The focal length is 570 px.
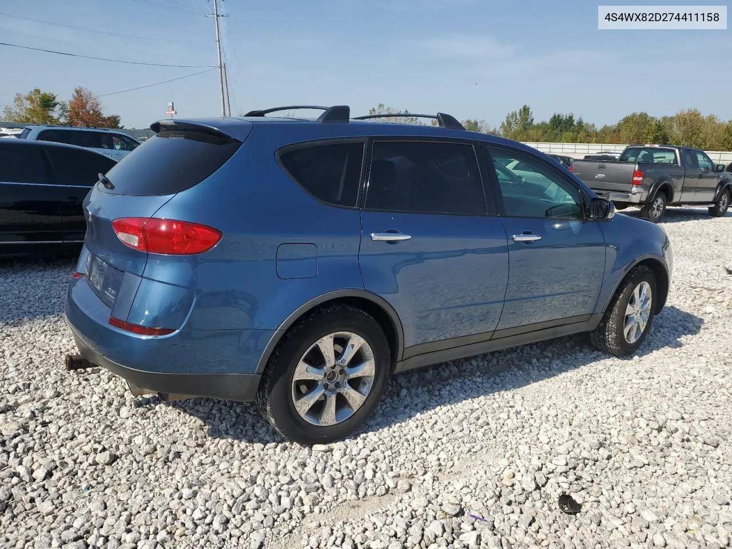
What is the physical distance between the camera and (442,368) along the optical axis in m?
4.44

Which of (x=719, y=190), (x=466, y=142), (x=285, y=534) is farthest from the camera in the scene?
(x=719, y=190)

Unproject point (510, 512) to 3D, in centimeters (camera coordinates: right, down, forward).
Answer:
(71, 116, 279)

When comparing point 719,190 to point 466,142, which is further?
point 719,190

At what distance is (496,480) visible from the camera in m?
3.04

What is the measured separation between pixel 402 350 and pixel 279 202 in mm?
1205

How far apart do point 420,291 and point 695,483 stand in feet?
5.94

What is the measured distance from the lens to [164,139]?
327 centimetres

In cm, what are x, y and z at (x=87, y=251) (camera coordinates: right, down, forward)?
(-159, -13, 325)

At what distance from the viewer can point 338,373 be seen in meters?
3.21

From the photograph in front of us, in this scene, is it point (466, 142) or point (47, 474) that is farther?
point (466, 142)

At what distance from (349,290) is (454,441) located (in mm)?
1162

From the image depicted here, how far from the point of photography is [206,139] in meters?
3.04

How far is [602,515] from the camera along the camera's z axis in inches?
110

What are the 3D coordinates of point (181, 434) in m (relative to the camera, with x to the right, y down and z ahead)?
(-1.07, 0.93, 3.30)

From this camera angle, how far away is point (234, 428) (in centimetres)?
340

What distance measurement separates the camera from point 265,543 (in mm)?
2521

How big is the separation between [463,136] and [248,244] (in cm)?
181

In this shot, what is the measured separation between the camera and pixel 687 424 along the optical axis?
12.1 feet

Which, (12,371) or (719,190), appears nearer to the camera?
(12,371)

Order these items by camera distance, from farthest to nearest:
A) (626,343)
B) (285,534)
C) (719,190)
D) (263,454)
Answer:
(719,190) > (626,343) > (263,454) > (285,534)

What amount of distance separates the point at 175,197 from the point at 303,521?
1.65m

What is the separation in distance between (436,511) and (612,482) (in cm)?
102
